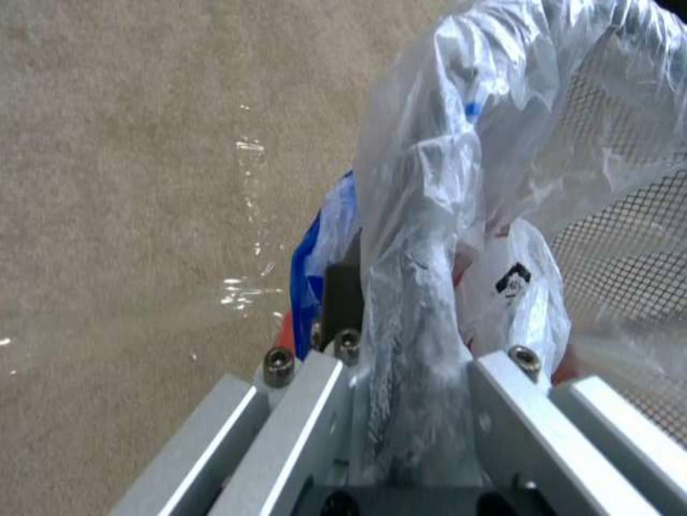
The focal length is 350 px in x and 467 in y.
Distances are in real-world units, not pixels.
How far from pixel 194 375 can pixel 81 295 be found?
138mm

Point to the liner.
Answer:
[444, 158]

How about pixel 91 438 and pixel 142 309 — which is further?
pixel 142 309

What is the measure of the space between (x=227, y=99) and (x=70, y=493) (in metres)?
0.423

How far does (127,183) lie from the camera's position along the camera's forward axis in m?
0.444

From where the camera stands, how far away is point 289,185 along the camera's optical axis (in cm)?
54.6

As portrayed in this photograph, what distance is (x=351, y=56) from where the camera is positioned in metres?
0.710

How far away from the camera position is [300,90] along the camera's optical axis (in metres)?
0.621

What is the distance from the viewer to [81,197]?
41.6cm

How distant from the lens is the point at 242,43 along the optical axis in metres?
0.602

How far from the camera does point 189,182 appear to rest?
0.479m

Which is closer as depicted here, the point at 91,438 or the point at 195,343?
the point at 91,438

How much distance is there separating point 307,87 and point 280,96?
0.190ft

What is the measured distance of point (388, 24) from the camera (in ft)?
2.645

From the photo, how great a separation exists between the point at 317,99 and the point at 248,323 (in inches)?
13.29

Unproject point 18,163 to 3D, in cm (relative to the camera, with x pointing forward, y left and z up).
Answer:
(40.1, 37.2, 8.0)

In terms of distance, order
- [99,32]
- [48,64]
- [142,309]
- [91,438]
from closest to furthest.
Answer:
[91,438] → [142,309] → [48,64] → [99,32]

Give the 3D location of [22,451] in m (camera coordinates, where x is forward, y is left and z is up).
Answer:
(0.325, 0.298, -0.137)
